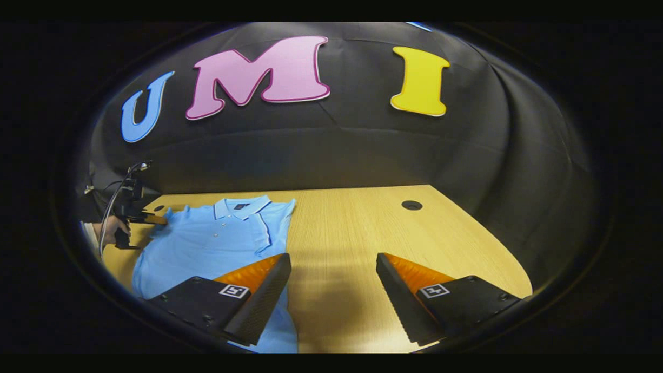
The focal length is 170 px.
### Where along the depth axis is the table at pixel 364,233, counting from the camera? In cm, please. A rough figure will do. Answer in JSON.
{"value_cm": 31}

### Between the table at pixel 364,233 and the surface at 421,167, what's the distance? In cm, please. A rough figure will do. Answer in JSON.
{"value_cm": 33}

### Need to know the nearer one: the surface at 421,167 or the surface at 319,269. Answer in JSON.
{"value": "surface at 319,269"}

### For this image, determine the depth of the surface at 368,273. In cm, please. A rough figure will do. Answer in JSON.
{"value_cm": 21}

